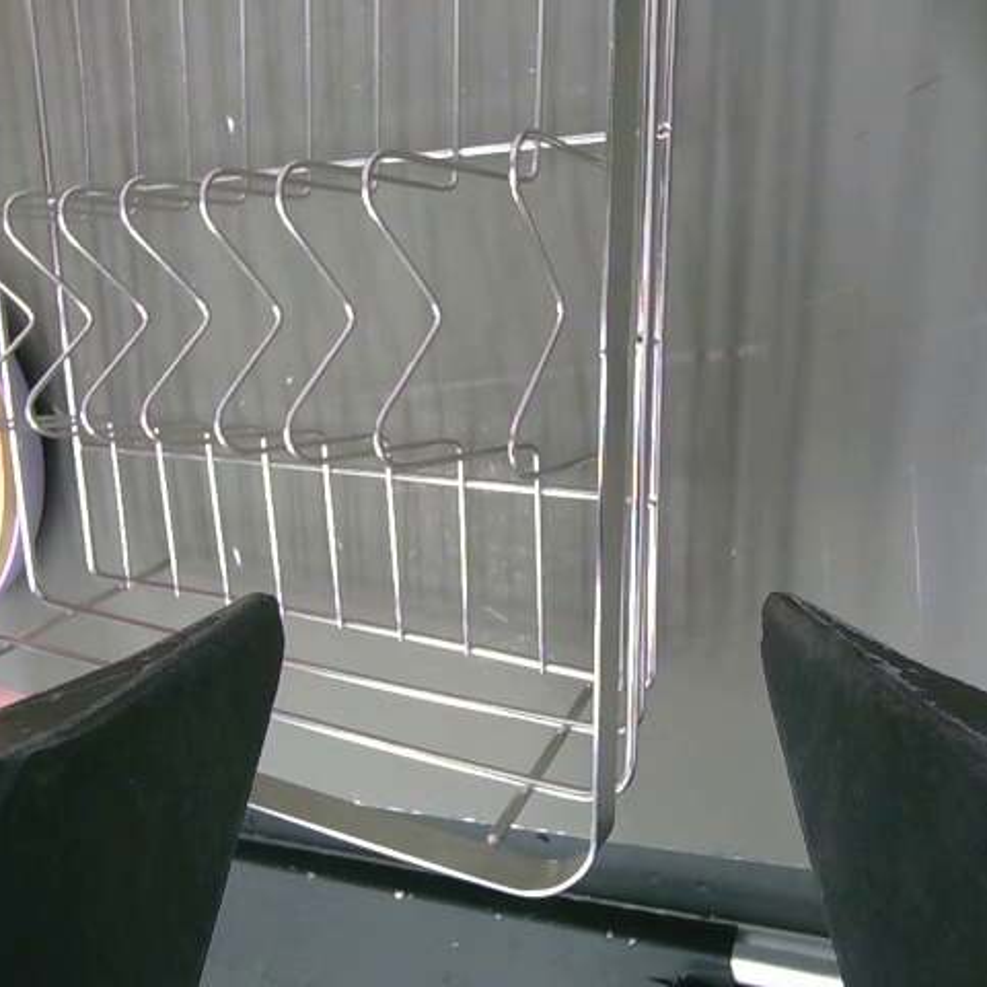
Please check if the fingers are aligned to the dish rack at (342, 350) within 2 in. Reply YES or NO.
NO
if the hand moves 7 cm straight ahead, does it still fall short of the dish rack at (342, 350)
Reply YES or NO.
YES
